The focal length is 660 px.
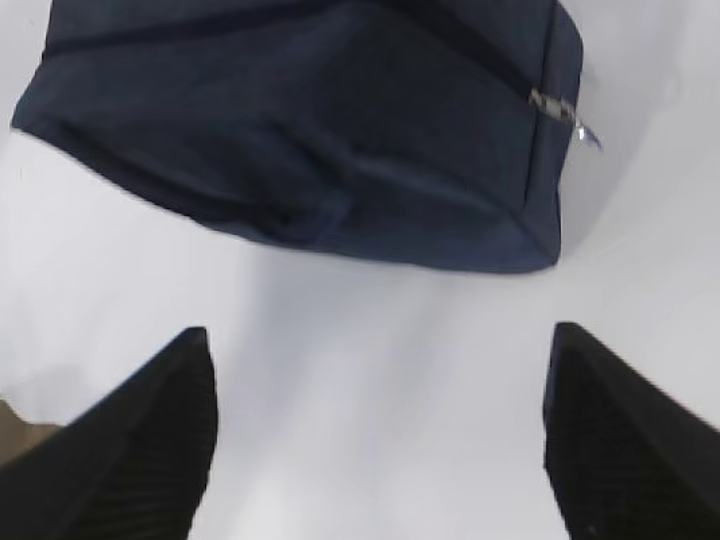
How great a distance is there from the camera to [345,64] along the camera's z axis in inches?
8.29

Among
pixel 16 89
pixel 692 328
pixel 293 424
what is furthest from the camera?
pixel 16 89

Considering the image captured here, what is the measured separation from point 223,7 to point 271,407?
267mm

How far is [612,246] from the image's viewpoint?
0.341m

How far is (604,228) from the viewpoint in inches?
13.57

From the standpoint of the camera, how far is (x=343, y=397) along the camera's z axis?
0.406 meters

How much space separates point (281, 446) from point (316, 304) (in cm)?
9.0

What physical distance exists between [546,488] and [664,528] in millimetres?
276

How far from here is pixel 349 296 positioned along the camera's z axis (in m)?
0.418

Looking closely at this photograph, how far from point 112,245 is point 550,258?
36.4 centimetres

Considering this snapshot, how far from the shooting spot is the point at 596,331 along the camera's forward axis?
337 mm

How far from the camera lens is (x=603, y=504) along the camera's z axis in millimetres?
97

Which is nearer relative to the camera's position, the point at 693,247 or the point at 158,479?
the point at 158,479

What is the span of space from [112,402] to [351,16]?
0.518 feet

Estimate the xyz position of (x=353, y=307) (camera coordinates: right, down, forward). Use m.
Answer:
(-0.004, 0.023, 0.415)

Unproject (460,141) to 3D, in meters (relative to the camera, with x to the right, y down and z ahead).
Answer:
(0.037, -0.048, 0.243)

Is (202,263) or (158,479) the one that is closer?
(158,479)

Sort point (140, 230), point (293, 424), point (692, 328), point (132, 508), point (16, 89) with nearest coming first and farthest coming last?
point (132, 508) → point (692, 328) → point (293, 424) → point (140, 230) → point (16, 89)

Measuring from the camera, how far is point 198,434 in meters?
0.113

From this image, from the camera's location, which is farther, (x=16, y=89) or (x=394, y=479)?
(x=16, y=89)

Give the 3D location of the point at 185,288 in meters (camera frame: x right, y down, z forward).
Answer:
(-0.127, 0.013, 0.491)

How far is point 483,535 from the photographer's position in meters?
0.348
